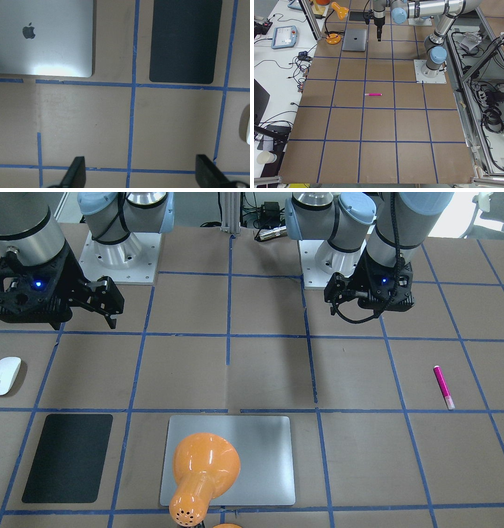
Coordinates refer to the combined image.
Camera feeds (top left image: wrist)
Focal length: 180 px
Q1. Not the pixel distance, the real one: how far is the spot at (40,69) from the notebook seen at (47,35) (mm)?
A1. 87

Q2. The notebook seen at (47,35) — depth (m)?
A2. 0.436

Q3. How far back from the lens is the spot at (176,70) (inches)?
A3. 18.0

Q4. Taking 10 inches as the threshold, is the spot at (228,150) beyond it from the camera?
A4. yes

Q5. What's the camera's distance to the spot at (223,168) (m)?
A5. 0.510

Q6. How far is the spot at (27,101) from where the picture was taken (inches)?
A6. 18.5

